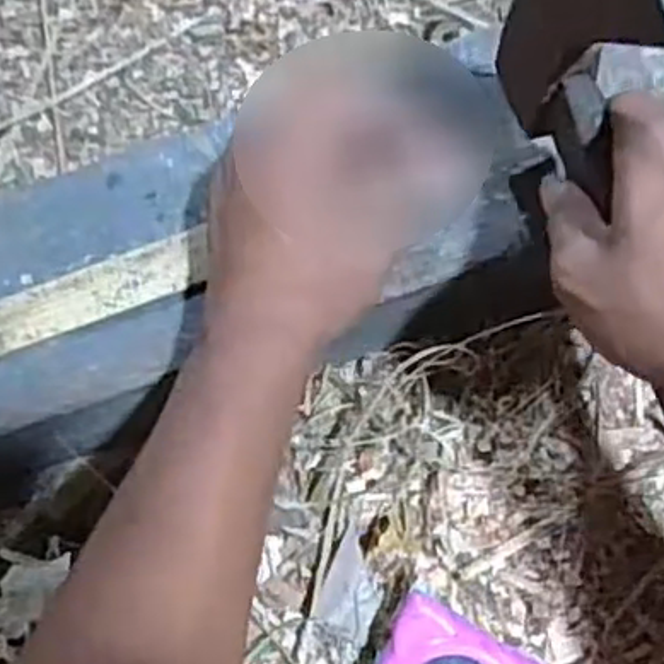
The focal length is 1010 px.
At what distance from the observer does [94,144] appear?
1.861 feet

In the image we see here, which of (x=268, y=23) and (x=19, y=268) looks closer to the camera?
(x=19, y=268)

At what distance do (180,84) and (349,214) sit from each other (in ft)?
0.685

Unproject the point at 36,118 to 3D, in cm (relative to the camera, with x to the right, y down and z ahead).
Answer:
(-15.7, -11.3, 56.7)

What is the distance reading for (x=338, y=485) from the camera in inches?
18.86

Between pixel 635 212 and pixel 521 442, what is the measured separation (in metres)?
0.186

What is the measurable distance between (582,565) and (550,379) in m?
0.092

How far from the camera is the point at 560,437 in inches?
19.05

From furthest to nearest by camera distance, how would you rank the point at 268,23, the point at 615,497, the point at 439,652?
the point at 268,23 > the point at 615,497 > the point at 439,652

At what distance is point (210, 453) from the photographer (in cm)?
33.3

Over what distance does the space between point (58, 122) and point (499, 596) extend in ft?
1.126

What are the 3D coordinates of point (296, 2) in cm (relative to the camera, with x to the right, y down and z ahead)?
(-1.8, -17.9, 57.6)

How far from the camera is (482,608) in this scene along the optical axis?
0.463 meters

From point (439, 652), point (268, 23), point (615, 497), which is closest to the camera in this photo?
point (439, 652)

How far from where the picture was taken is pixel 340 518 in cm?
47.6

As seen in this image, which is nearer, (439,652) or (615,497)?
(439,652)

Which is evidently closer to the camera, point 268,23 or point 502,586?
point 502,586

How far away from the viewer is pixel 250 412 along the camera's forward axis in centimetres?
35.6

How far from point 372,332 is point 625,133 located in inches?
7.88

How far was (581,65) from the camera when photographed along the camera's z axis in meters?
0.373

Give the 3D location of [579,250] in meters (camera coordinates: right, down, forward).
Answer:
(0.084, -0.027, 0.339)

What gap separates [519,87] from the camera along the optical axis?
405 mm

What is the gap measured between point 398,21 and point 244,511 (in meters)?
0.325
